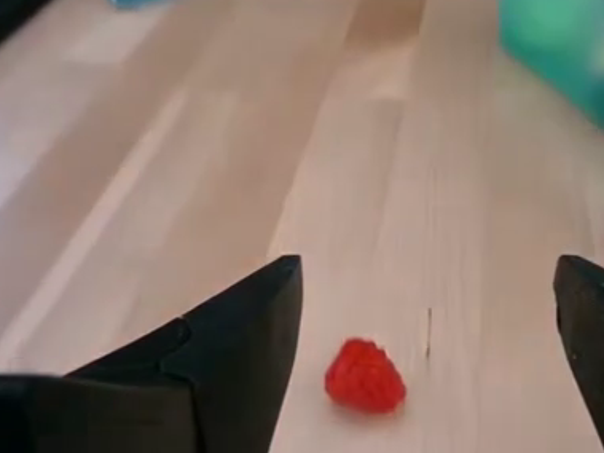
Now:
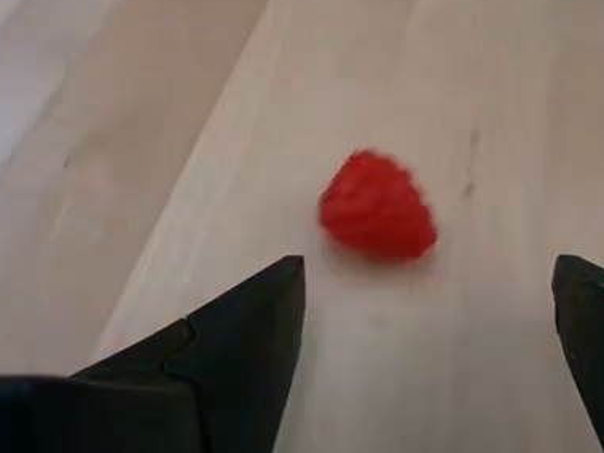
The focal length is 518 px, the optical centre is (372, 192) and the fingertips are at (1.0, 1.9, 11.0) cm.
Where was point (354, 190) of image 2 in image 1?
[347, 368]
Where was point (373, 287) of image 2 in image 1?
[365, 436]
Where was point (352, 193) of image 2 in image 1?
[346, 371]
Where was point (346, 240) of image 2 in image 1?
[344, 404]
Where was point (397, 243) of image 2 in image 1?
[378, 403]
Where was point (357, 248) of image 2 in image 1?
[351, 409]
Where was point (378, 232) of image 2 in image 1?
[364, 397]
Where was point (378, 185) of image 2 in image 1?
[363, 363]
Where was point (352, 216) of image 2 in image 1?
[347, 388]
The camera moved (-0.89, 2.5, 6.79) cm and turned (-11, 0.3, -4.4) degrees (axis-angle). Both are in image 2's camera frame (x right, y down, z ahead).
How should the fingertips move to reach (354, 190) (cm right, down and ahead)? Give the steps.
In image 1: (347, 368)
Lens distortion: small
Corrected for the turn = (347, 368) rotated by (11, -0.3, 4.4) degrees = (336, 260)
Parallax in y = 260 − 190 = 70 px
Pixels from centre = 260 − 192 = 68 px
Depth = (focal length × move down − pixels from centre × move ahead) ÷ parallax = (518 × 2.5 − 68 × 6.79) ÷ 70 = (1295 − 461.72) ÷ 70 = 833.28 ÷ 70 = 11.9 cm
Right of the camera = (x − centre x) × depth ÷ focal length = (354 − 372) × 11.9 ÷ 518 = -0.4 cm
Down from the camera = (y − centre y) × depth ÷ focal length = (190 − 192) × 11.9 ÷ 518 = 0.0 cm
Offset = (right, down, depth) − fingertips = (-0.4, 0.0, 11.9) − (1.0, 1.9, 11.0) = (-1.4, -1.9, 0.9) cm
Is that point where the fingertips would close? no
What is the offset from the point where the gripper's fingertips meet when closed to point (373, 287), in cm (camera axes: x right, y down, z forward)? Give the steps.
In image 1: (365, 436)
Lens distortion: small
Corrected for the turn = (365, 436) rotated by (11, -0.3, 4.4) degrees = (349, 322)
Parallax in y = 322 − 287 = 35 px
Pixels from centre = 322 − 192 = 130 px
Depth = (focal length × move down − pixels from centre × move ahead) ÷ parallax = (518 × 2.5 − 130 × 6.79) ÷ 35 = (1295 − 882.7) ÷ 35 = 412.3 ÷ 35 = 11.8 cm
Right of the camera = (x − centre x) × depth ÷ focal length = (373 − 372) × 11.8 ÷ 518 = 0.0 cm
Down from the camera = (y − centre y) × depth ÷ focal length = (287 − 192) × 11.8 ÷ 518 = 2.2 cm
Offset = (right, down, depth) − fingertips = (0.0, 2.2, 11.8) − (1.0, 1.9, 11.0) = (-1.0, 0.3, 0.8) cm
Is that point where the fingertips would close? maybe
